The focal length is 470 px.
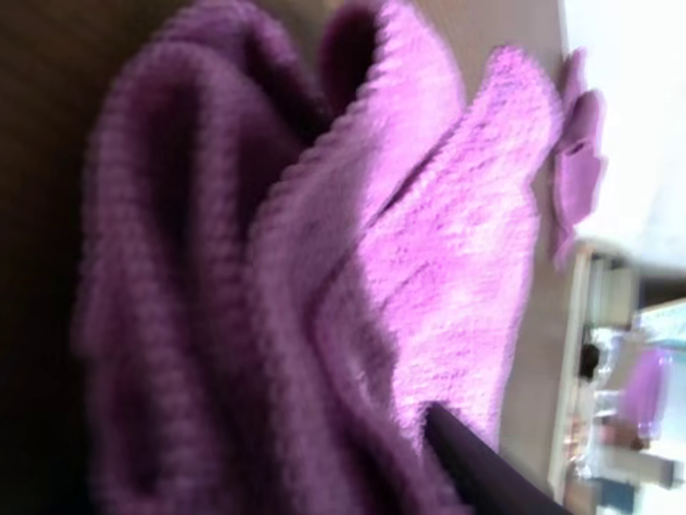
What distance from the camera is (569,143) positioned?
530 mm

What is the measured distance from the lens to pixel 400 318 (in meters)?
0.119

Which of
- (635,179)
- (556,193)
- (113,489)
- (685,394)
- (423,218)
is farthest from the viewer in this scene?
(685,394)

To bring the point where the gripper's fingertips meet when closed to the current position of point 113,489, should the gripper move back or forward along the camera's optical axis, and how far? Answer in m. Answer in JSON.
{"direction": "back", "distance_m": 0.037}

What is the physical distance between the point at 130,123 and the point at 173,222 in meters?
0.016

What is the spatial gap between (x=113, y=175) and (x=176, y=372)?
0.029 metres

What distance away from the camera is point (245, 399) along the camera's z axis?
0.063 metres

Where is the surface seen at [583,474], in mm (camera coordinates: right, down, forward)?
(600, 544, 1211)

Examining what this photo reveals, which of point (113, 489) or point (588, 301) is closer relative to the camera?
point (113, 489)

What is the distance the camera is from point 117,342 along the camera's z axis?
6.2 centimetres

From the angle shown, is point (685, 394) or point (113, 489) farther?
point (685, 394)

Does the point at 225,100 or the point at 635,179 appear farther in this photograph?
the point at 635,179

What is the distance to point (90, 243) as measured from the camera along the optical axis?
0.215 feet

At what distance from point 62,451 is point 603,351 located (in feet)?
4.629

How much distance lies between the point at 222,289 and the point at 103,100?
0.118 ft

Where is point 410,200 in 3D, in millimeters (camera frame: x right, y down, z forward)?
(17, -14, 118)

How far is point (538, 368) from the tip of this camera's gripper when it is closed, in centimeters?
55.6

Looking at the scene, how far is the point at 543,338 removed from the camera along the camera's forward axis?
595mm

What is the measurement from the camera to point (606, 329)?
1268 millimetres

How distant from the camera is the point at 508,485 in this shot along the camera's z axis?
0.062m

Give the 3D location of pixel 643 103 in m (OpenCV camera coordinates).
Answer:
(0.419, -0.215, 0.685)

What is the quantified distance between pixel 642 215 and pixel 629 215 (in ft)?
0.074

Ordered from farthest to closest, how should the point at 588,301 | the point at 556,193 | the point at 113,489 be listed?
the point at 588,301 → the point at 556,193 → the point at 113,489

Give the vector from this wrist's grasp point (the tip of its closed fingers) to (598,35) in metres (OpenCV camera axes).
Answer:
(0.310, -0.297, 0.480)

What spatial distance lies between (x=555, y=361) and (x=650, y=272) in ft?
2.638

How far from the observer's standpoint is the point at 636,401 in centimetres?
159.2

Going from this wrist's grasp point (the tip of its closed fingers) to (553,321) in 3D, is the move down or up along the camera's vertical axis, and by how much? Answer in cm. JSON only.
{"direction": "down", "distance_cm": 5.3}
